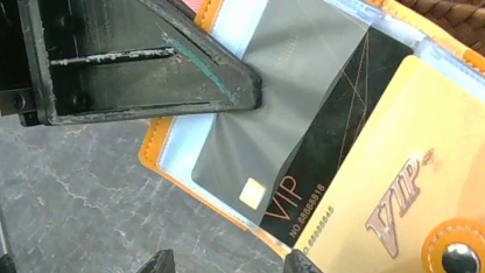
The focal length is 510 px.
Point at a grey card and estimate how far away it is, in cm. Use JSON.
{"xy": [307, 36], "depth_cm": 14.8}
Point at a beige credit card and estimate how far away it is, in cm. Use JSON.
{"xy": [444, 162], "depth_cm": 13.2}
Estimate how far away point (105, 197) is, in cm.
39.8
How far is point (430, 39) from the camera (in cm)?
13.0
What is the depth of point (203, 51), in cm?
16.7
